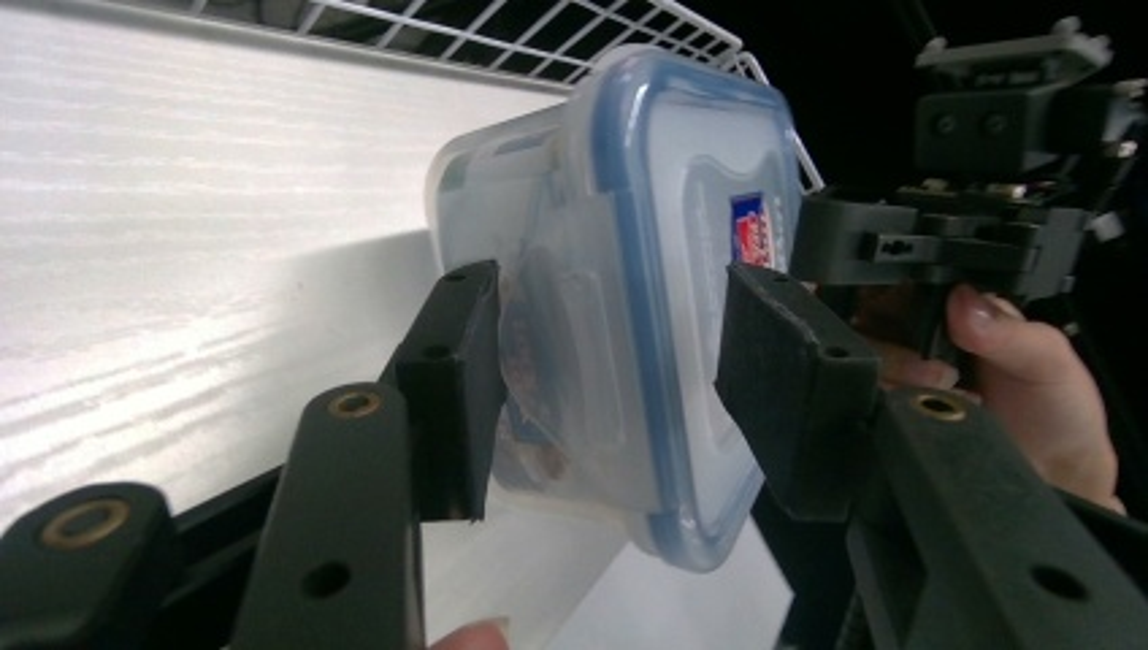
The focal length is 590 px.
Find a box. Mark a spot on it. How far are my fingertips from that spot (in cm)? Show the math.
Where the fingertips would meet: pixel (600, 299), depth ≈ 10.8 cm
Box: pixel (626, 188), depth ≈ 10.7 cm
Forward = object depth - fingertip depth = 10.7 - 10.8 = -0.1 cm
Right of the fingertips ≈ 0.5 cm
Down from the fingertips ≈ -2.0 cm
Distance = √(forward² + right² + down²) = √((-0.1)² + 0.5² + (-2.0)²) = 2.1 cm
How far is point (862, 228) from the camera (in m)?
0.165
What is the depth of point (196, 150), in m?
0.232
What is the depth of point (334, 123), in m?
0.281
